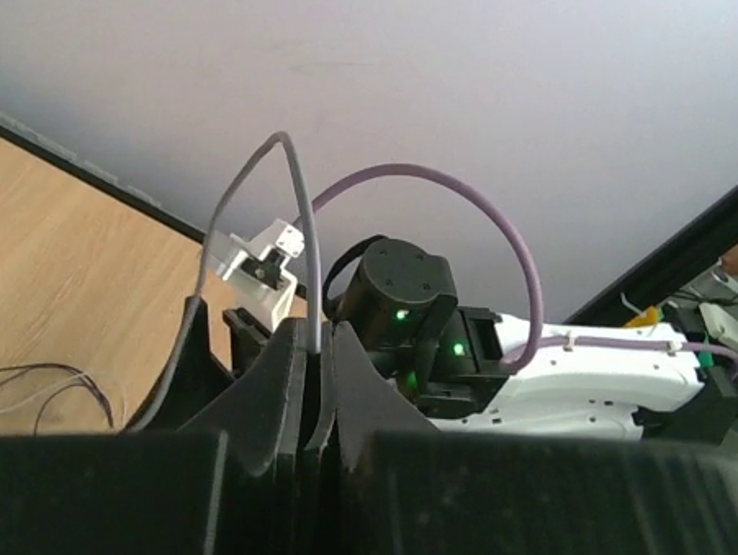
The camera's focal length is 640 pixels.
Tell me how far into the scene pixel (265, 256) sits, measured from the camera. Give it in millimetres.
400 mm from the camera.
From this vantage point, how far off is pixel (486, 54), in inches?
Estimated at 27.2 in.
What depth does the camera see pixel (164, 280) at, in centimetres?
It's 75.8 cm away.
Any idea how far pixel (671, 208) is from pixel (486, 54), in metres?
Looks like 0.298 m.
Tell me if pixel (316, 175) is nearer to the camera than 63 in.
Yep
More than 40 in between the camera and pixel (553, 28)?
Nope
